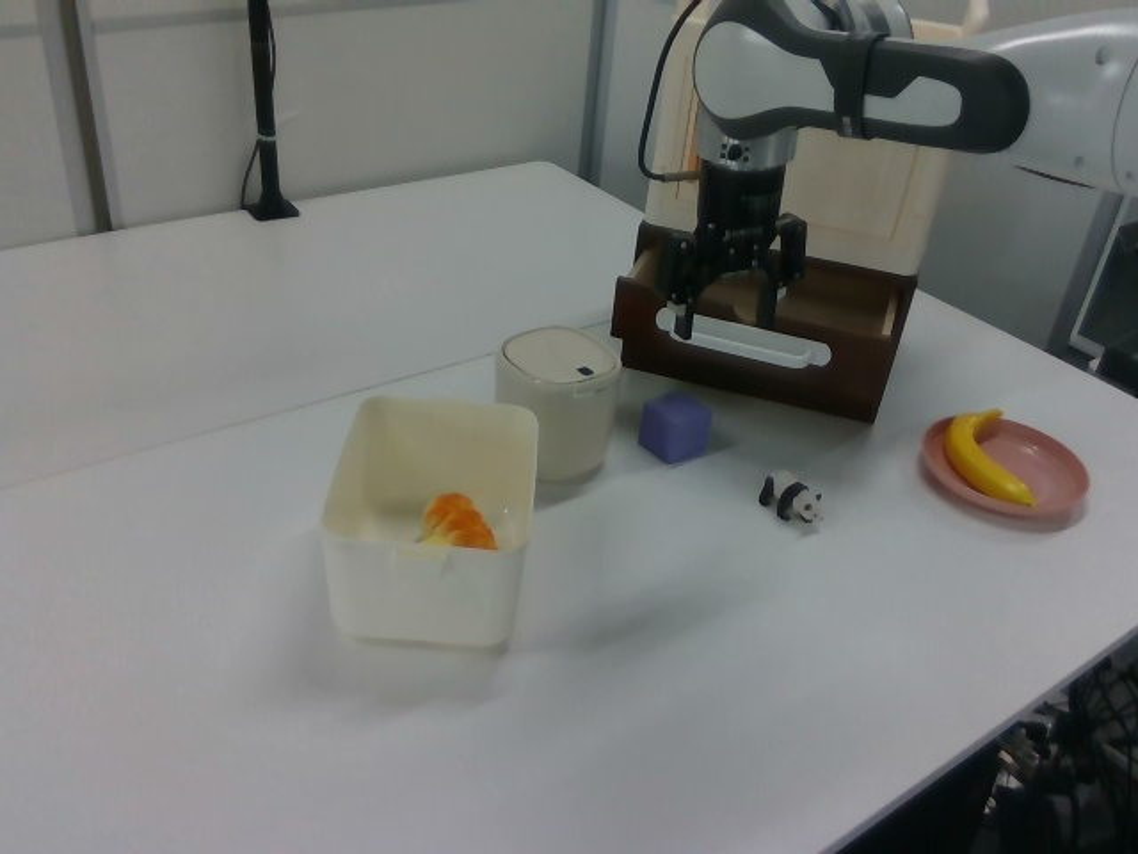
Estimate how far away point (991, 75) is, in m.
0.65
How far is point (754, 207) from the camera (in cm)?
93.8
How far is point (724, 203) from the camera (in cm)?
94.0
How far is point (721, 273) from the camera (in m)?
0.99
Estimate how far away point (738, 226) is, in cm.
94.6
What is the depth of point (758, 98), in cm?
75.9
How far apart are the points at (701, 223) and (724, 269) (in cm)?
5.1
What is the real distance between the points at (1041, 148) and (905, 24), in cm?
20.4
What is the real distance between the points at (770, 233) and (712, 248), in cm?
6.1
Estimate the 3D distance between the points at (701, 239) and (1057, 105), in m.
0.37
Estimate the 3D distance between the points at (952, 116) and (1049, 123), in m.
0.06
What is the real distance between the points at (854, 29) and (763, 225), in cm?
20.5
